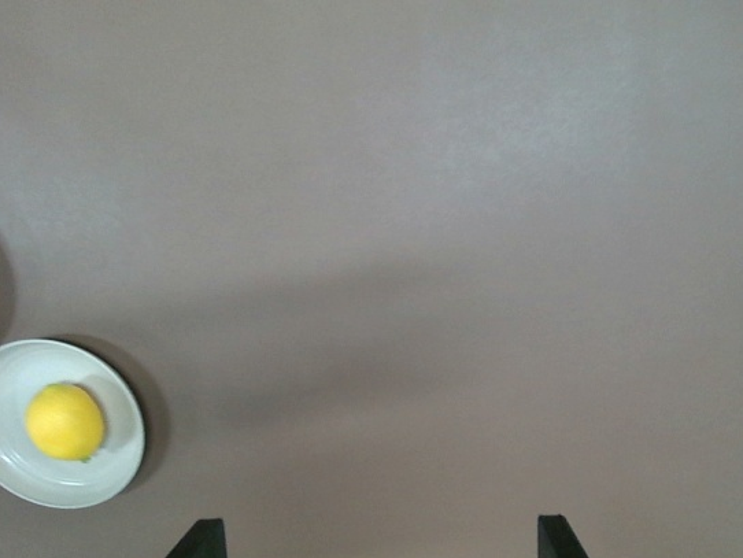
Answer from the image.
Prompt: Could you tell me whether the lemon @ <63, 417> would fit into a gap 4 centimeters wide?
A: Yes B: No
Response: B

